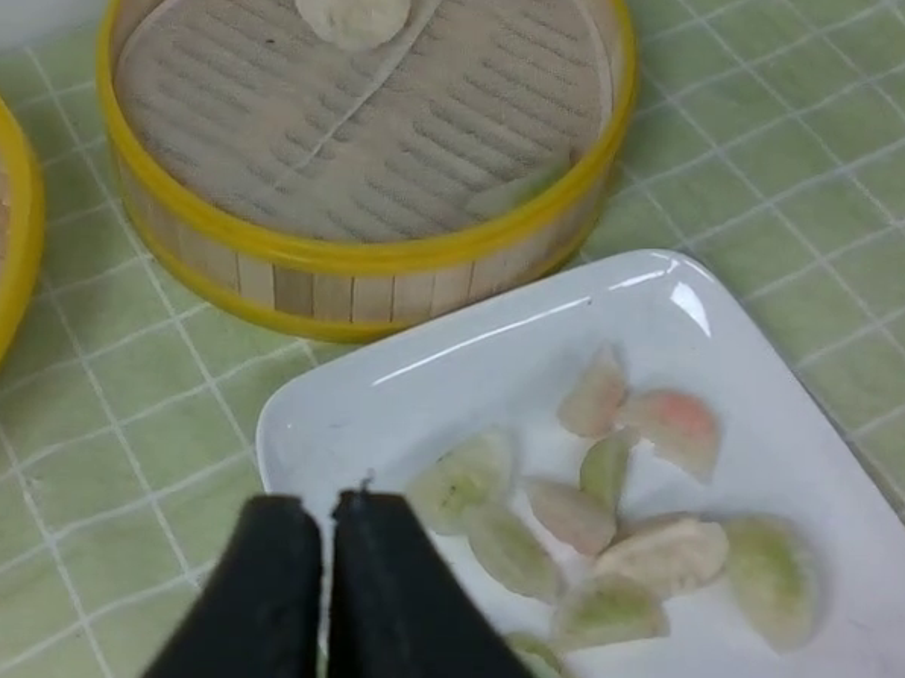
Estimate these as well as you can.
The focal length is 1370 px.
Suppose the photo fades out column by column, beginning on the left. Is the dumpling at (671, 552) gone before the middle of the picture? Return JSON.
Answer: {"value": "no"}
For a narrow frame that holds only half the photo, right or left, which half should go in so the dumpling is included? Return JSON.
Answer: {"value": "right"}
